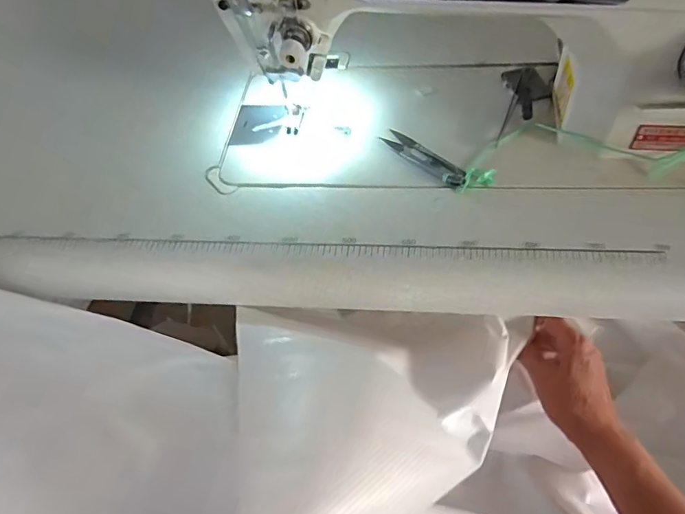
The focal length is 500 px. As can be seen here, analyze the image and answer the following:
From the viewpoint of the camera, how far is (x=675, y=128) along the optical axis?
39.5cm

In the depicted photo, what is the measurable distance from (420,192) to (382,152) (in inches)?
2.47

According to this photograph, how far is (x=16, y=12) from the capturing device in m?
0.73

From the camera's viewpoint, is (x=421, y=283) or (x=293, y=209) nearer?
(x=421, y=283)

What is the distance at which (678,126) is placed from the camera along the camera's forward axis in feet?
1.29

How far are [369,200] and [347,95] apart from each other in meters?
0.15

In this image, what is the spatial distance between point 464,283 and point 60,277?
0.34 meters

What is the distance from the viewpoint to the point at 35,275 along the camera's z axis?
0.43 meters

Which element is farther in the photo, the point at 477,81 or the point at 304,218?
the point at 477,81

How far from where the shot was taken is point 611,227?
0.39 m

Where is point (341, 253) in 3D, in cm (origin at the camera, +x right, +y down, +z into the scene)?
(-0.1, -0.2, 41.1)

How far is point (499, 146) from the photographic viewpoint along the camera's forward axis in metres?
0.45

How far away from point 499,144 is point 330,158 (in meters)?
0.16

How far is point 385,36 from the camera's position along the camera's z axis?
593 mm

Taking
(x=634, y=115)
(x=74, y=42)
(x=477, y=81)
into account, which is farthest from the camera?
(x=74, y=42)

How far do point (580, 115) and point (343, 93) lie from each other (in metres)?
0.23

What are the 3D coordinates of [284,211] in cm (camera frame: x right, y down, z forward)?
(-5.1, -4.0, 44.4)

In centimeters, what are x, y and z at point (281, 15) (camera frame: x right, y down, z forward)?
(-4.5, -18.0, 38.1)

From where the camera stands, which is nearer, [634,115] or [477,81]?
[634,115]

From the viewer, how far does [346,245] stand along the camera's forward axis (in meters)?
0.41

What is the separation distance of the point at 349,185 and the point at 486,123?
0.15m

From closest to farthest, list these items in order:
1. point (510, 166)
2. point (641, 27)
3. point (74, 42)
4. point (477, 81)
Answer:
point (641, 27)
point (510, 166)
point (477, 81)
point (74, 42)

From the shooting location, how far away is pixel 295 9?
14.80 inches
